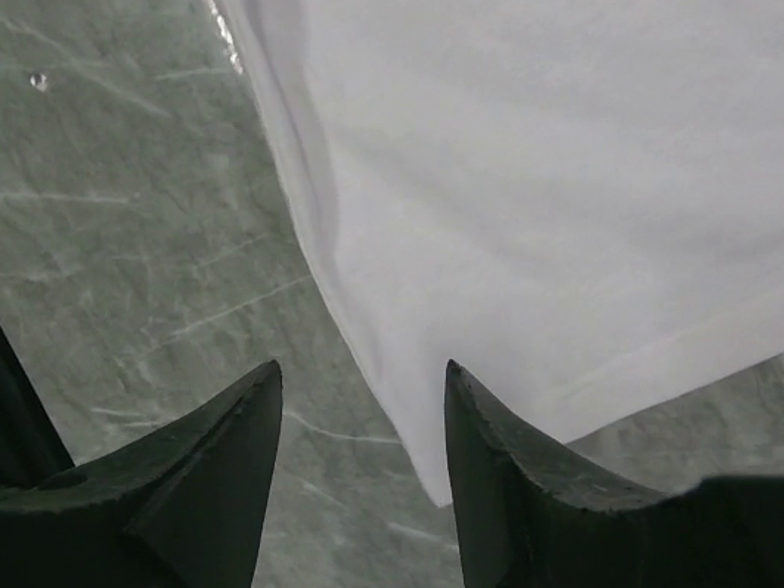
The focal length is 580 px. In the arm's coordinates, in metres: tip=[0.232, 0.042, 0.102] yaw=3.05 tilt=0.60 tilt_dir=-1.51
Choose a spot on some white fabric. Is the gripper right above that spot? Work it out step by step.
White fabric: at (557, 164)
Going straight down, the gripper lands at: (393, 291)
Offset right in the image ≈ 0.061 m
Offset up in the image ≈ 0.049 m
Image right, in the arm's axes = (cos(yaw), sin(yaw)) = (cos(3.05), sin(3.05)) = (-0.996, 0.091)
Image up, in the arm's axes = (-sin(yaw), cos(yaw)) = (-0.091, -0.996)
Move = offset right * image right + offset up * image up = 0.061 * (-0.996, 0.091) + 0.049 * (-0.091, -0.996) = (-0.065, -0.043) m
Goal = tip + move = (0.232, 0.042) + (-0.065, -0.043) = (0.167, -0.001) m
Distance to move = sqrt((-0.065)^2 + (-0.043)^2) = 0.078 m
Lined up (within 0.02 m)? 0.078 >= 0.02, so no
